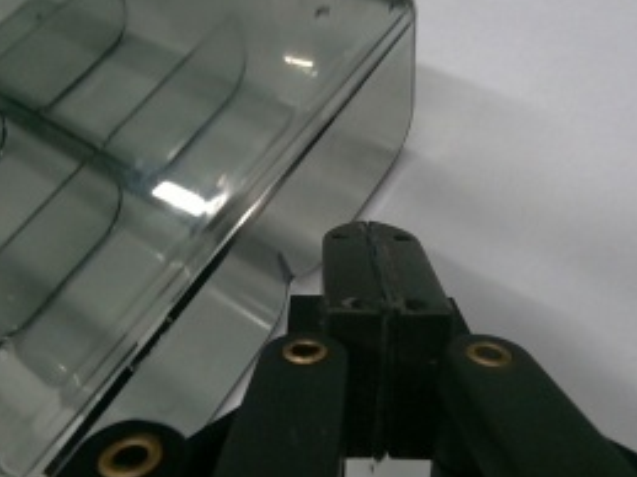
Estimate the real-world distance between point [57, 178] and the smoky compartment box near [72, 178]. In centimeters, please.
=> 0.6 cm
For this image, determine the depth of the smoky compartment box near [72, 178]. In centimeters, please.
=> 17.4 cm
Camera distance of point [254, 87]? In centimeters, please.
=> 18.1 cm
Estimate, in the real 3D scene, the distance from point [581, 254] to point [633, 126]. In centimeters, please.
=> 4.4 cm
What's the z-distance of point [630, 330] from the camera? In centimeters, please.
=> 12.3 cm
Out of point [633, 126] and point [57, 178], which one is the farther away?
=> point [57, 178]
